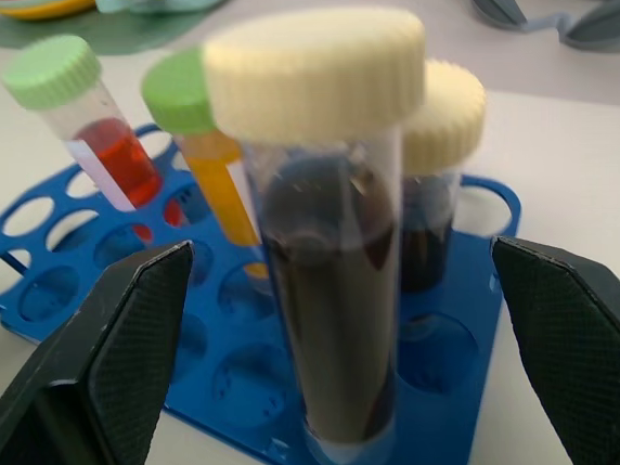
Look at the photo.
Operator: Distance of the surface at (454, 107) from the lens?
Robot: About 4.1 in from the camera.
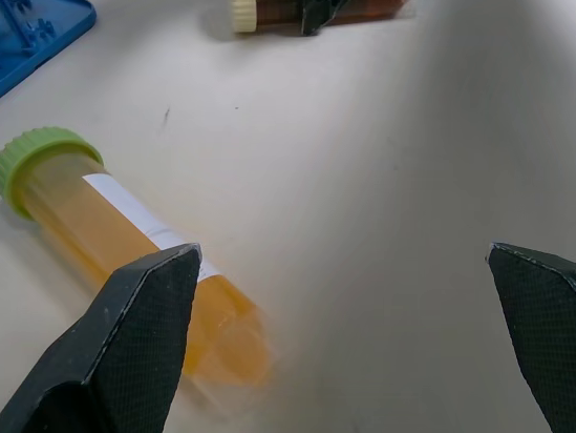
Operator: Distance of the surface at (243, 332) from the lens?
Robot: About 4.5 in from the camera.
